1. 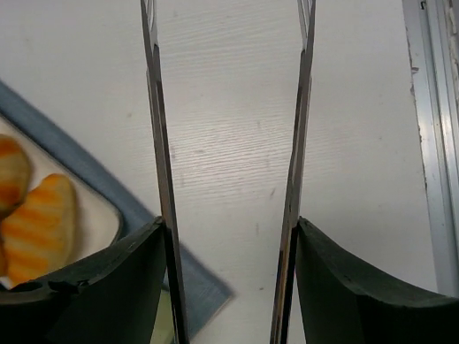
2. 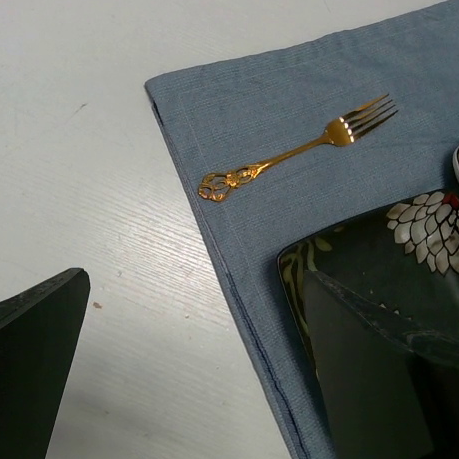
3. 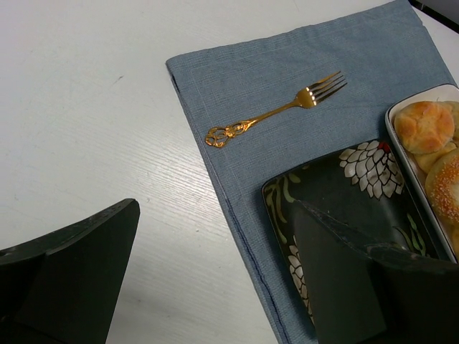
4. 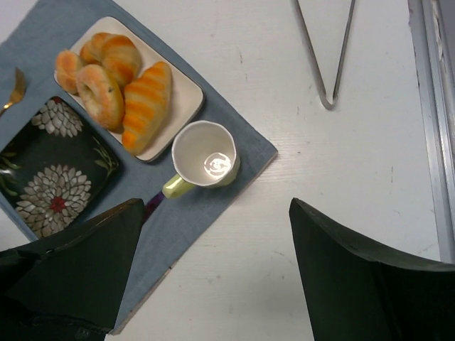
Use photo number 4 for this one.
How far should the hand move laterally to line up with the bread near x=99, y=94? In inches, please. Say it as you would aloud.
Left: seven inches.
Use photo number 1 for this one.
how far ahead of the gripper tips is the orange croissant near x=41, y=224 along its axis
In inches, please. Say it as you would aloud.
Five inches.
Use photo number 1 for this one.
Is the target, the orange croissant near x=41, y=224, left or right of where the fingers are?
Left.
